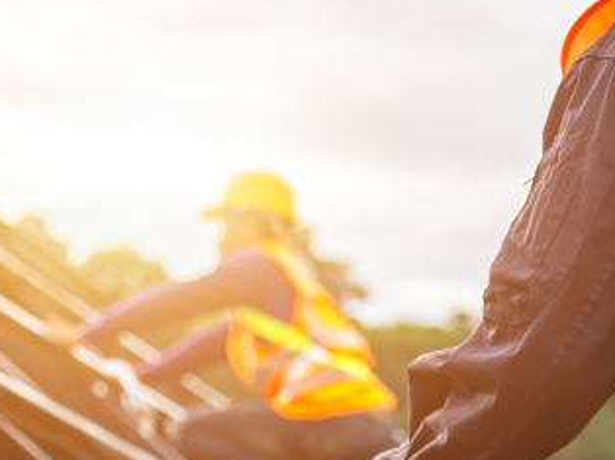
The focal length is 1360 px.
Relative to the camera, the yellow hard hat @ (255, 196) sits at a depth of 358.6 centimetres.
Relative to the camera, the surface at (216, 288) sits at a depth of 324.0 centimetres.
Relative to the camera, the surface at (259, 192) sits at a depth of 359.9 centimetres.
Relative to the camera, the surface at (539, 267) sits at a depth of 133.3 centimetres.
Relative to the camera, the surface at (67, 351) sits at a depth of 329.0 centimetres.
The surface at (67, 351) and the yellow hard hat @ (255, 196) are 62.6 centimetres apart.
